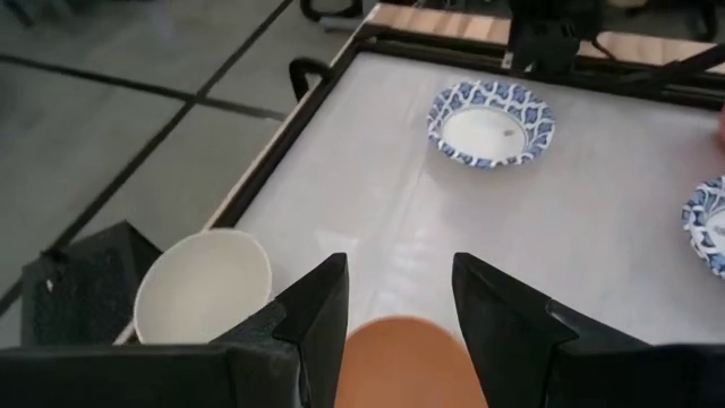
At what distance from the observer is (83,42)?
2.810 m

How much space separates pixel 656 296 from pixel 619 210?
0.402 ft

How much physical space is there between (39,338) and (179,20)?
2907 millimetres

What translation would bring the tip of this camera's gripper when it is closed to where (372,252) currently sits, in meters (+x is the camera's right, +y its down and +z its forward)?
(-0.002, 0.040, 0.376)

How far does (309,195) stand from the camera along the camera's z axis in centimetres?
55.2

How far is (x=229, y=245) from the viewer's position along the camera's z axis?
17.29 inches

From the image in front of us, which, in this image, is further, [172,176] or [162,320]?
[172,176]

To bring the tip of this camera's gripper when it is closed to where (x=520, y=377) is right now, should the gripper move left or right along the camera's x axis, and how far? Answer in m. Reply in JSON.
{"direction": "right", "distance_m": 0.019}

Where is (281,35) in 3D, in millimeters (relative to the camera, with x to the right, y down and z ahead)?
(-602, -1223, 2600)

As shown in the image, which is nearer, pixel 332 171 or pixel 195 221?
pixel 332 171

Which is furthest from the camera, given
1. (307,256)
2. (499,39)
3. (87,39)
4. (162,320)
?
(87,39)

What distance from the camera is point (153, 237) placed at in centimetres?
162.9

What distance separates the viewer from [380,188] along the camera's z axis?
54.9 centimetres

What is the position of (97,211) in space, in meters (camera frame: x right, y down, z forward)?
(-1.293, 0.019, 1.752)

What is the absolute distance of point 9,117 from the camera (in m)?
2.308

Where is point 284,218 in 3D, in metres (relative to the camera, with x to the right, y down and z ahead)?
(-0.117, 0.016, 0.530)

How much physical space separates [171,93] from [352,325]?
2.386 m

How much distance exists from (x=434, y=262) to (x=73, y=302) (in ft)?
2.579

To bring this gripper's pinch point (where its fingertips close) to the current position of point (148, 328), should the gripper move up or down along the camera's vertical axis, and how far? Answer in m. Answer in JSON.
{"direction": "down", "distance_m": 0.110}

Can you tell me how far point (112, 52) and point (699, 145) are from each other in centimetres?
334.6

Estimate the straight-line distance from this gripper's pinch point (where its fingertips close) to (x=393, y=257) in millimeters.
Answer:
371

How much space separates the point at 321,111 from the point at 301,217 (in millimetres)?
233

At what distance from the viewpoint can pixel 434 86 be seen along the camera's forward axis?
680 millimetres

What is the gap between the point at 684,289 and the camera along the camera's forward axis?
41.8 cm

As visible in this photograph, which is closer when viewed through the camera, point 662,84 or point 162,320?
point 162,320

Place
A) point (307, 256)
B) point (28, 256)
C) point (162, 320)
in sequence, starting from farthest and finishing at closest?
point (28, 256) → point (307, 256) → point (162, 320)

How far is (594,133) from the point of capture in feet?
1.892
